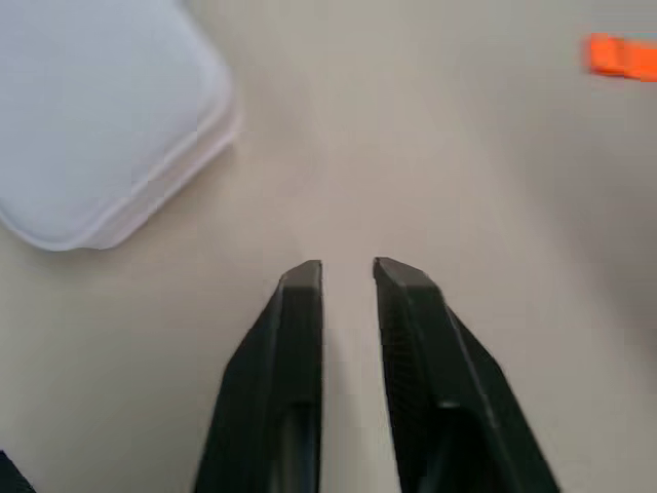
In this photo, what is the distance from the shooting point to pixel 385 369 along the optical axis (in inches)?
3.21

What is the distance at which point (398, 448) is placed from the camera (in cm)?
7.3

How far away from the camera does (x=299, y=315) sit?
0.224 feet

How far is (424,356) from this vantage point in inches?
2.38

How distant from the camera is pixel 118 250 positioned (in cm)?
13.5

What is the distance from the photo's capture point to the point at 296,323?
0.219 feet

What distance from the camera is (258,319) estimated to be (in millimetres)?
70

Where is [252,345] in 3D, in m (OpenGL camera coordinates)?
(-0.011, -0.016, -0.065)

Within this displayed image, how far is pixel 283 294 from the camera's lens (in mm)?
73

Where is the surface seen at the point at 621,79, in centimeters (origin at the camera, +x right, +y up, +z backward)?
(13.4, 7.5, -17.9)

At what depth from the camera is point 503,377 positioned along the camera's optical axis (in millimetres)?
62

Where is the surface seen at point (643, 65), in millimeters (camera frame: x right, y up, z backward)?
(143, 81, -178)
